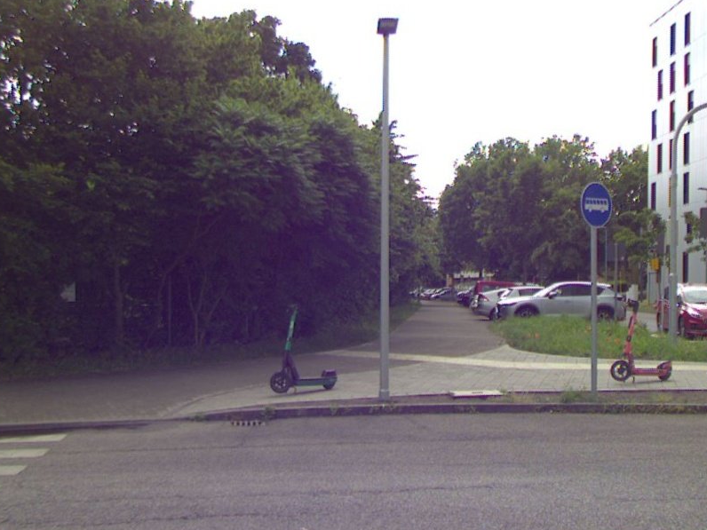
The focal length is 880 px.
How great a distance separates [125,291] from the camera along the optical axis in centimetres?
2063

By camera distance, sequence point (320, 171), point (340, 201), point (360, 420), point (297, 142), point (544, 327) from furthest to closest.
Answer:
1. point (544, 327)
2. point (340, 201)
3. point (320, 171)
4. point (297, 142)
5. point (360, 420)

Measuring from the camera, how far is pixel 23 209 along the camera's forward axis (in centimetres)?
1602

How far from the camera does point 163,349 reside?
18670 millimetres

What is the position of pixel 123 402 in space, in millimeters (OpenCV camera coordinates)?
(-3223, 1852, 12275)

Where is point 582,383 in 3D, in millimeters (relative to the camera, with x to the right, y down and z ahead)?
(3386, 1695, 12992)

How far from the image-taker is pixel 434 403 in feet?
38.0

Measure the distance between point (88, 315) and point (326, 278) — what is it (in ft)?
21.6

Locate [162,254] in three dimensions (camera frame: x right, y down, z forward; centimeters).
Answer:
(-437, -23, 2013)

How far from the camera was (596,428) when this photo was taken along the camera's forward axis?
9807 millimetres

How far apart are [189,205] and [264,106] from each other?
3006 mm

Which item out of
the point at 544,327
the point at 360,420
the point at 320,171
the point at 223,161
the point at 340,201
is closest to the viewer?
the point at 360,420

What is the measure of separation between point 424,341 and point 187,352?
5.57 m

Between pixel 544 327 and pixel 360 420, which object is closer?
pixel 360 420

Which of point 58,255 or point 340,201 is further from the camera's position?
point 340,201

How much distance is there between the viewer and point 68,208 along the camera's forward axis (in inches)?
609

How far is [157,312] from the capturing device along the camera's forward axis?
752 inches

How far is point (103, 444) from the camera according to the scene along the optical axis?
30.5 ft

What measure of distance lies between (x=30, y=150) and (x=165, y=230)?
3.39m

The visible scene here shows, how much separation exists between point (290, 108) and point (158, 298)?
503cm

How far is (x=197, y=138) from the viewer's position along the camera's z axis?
17.4 meters

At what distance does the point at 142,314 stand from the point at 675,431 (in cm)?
1415

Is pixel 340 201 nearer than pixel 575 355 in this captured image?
No
